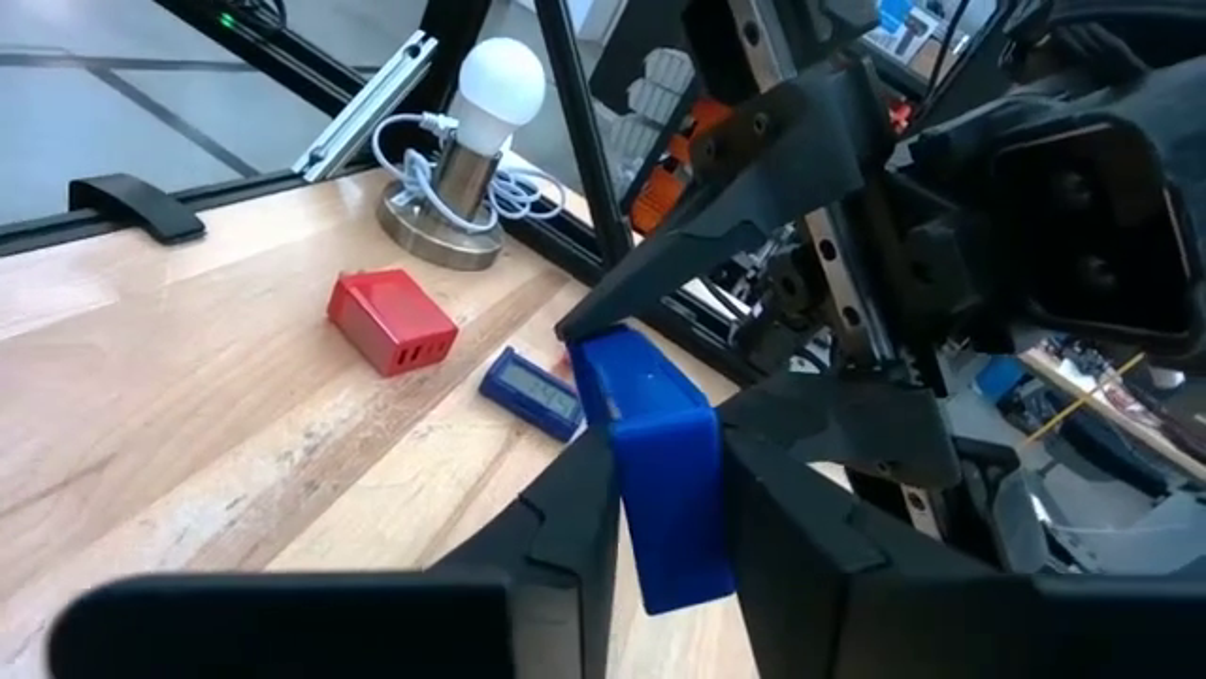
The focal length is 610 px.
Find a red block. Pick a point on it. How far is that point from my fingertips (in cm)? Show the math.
Where the fingertips would meet: at (665, 446), depth: about 10.9 cm
Red block: at (400, 329), depth: about 32.1 cm
Ahead = object depth - fingertip depth = 32.1 - 10.9 = 21.2 cm
Right of the fingertips: about -11.9 cm
Down from the fingertips: about -2.6 cm
Distance = sqrt(ahead^2 + right^2 + down^2) = sqrt(21.2^2 + (-11.9)^2 + (-2.6)^2) = 24.5 cm
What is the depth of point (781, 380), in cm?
17.9
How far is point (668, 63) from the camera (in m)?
2.458
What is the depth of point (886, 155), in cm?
15.1
